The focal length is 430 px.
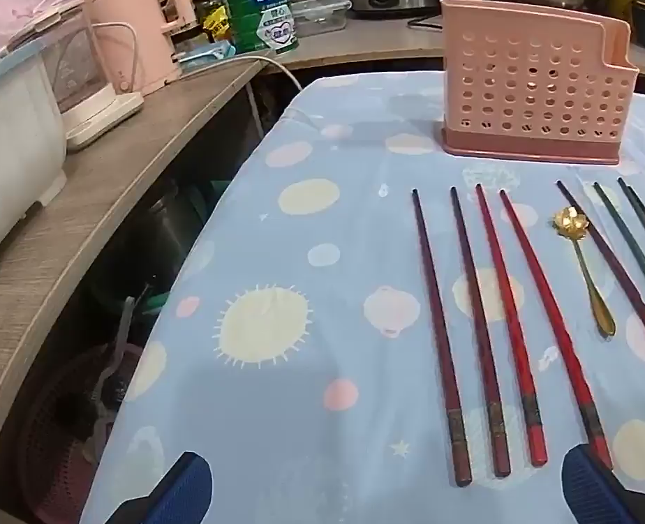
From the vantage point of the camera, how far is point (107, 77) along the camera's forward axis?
619mm

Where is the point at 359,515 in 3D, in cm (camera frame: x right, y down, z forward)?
(1.4, 11.6, 17.3)

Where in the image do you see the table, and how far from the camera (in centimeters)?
[313, 361], 24.4 centimeters

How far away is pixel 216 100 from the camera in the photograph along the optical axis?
1.740 feet

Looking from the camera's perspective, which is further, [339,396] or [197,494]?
[339,396]

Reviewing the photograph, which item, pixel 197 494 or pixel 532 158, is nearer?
pixel 197 494

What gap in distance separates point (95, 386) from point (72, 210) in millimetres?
325

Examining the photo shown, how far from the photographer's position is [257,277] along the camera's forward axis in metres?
0.31

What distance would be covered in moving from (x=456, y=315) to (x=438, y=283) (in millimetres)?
28

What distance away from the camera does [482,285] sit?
26.3 centimetres

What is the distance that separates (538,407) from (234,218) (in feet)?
0.93

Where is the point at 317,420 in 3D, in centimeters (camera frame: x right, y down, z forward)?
(-0.4, 8.3, 21.5)

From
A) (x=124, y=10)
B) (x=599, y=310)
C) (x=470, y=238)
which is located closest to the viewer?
(x=599, y=310)

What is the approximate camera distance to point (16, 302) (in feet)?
0.95

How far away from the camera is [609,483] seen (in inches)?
2.80

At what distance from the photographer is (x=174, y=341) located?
279 millimetres

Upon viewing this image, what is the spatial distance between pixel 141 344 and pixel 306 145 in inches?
15.27

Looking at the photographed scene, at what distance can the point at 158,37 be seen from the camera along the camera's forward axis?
638mm
